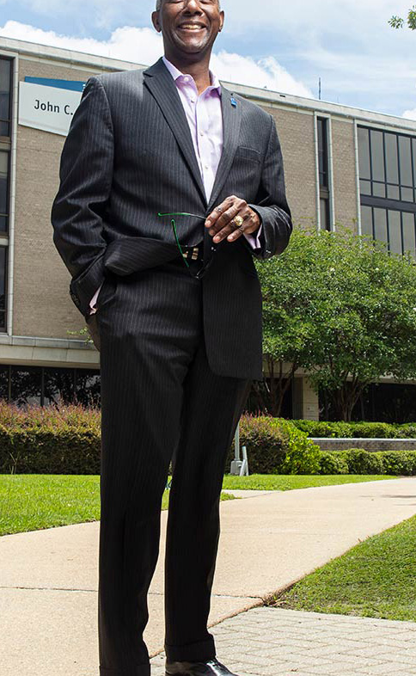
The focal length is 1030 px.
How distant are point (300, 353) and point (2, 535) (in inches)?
989

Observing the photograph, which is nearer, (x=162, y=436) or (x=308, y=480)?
(x=162, y=436)

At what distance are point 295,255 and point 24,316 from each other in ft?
30.4

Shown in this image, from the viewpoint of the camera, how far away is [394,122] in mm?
43932

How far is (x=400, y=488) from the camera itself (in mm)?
15882

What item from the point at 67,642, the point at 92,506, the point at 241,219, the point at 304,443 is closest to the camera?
the point at 241,219

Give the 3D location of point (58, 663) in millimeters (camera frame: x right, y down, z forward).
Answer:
(-534, 1150, 3738)

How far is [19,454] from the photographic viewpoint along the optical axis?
63.2 ft

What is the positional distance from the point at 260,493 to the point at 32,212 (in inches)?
920

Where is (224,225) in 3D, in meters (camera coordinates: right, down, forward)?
(0.05, -0.34, 3.10)

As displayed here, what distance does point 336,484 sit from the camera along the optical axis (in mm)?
17400

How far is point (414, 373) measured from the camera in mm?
34019

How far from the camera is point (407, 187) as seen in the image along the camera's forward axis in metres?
44.2

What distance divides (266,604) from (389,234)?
39.2m

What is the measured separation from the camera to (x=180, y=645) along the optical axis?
11.4 ft

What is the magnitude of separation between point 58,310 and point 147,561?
106ft

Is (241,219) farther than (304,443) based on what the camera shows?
No

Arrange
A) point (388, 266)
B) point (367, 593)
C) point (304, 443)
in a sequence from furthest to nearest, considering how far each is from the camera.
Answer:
point (388, 266)
point (304, 443)
point (367, 593)

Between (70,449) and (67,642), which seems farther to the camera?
(70,449)

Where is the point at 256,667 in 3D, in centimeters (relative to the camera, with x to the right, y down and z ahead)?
(17, 118, 382)

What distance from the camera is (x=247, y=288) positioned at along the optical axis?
3.31 metres

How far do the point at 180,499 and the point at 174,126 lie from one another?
121cm

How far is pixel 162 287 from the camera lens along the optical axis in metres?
3.15
